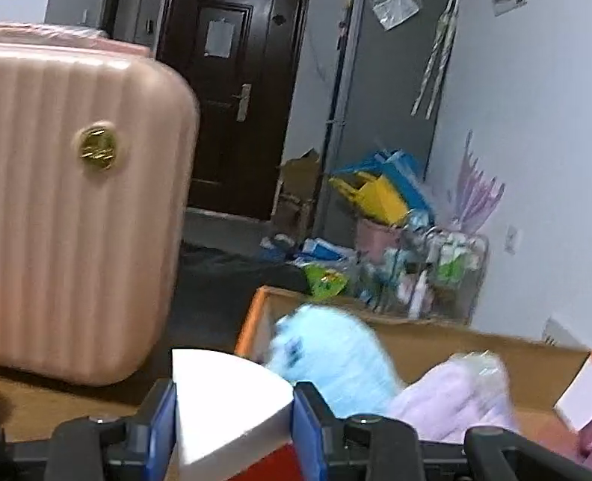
In the comparison between pixel (78, 110) and pixel (158, 419), the closer to the camera is pixel (158, 419).
In the comparison between pixel (365, 385) and pixel (455, 137), the closer to the camera is pixel (365, 385).
In the comparison between pixel (396, 125) and pixel (169, 39), the closer to the camera is pixel (396, 125).
The estimated distance from pixel (78, 110) to pixel (169, 39) is 14ft.
Measured in 3D, the distance from pixel (396, 125) to pixel (158, 419) is 10ft.
The range from the camera to pixel (235, 1) is 14ft.
Pixel (365, 385) and pixel (455, 137) are 8ft apart.
